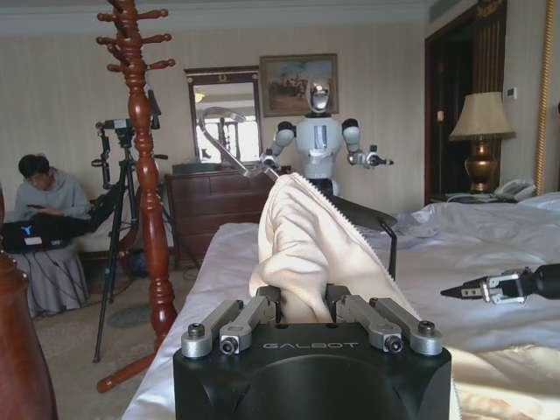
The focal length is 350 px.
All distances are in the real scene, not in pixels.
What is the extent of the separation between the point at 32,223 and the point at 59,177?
698 mm

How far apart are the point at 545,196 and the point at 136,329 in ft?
7.997

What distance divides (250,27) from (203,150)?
1.319 metres

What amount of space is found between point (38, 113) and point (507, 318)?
162.18 inches

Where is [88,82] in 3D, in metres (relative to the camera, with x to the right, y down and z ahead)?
(-1.912, -1.311, 3.386)

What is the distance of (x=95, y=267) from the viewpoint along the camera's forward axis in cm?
334.1

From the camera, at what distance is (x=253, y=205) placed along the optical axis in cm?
327.6

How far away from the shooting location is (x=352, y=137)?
2.162 m

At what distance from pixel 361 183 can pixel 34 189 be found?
121.21 inches

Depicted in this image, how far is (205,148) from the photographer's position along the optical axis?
11.912 ft

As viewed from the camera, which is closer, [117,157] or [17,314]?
[17,314]

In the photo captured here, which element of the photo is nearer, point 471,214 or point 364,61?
point 471,214

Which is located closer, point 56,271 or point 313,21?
point 56,271

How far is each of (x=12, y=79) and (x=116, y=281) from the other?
2.260 m

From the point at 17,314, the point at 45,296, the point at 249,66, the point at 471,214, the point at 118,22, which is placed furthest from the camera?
the point at 249,66

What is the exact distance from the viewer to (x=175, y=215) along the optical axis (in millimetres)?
3205

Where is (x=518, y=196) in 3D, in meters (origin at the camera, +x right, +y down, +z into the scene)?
(1.502, -0.118, 2.176)

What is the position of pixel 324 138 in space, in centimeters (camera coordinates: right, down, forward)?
(25.5, -46.0, 208.1)

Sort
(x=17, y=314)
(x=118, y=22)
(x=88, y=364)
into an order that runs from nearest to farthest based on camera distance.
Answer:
(x=17, y=314) → (x=118, y=22) → (x=88, y=364)

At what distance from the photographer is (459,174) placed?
3.682 metres

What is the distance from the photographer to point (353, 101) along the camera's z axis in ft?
12.050

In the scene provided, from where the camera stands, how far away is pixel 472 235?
1377mm

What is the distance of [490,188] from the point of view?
8.619 feet
